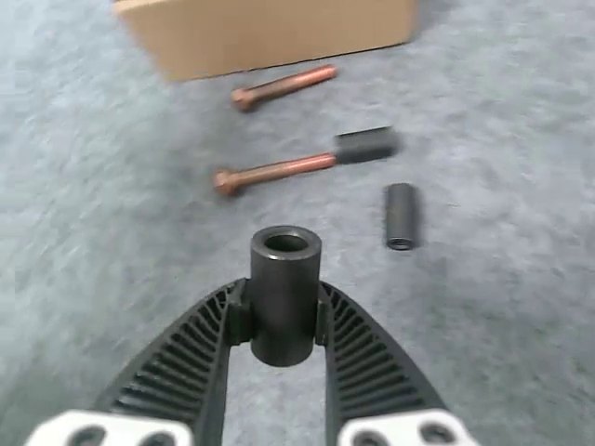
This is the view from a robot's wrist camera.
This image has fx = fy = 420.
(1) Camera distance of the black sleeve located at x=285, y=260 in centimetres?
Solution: 11.1 centimetres.
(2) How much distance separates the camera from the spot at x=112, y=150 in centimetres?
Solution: 30.2 centimetres.
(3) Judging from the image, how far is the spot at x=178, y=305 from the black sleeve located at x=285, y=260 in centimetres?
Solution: 15.5 centimetres.
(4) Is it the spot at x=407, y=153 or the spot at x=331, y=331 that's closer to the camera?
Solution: The spot at x=331, y=331.
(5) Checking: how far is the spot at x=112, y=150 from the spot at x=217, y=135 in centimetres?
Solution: 7.8 centimetres.
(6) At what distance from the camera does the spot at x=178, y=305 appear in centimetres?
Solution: 24.4 centimetres.
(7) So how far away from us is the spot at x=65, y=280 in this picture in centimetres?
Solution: 26.4 centimetres.
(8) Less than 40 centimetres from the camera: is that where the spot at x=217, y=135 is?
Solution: Yes.
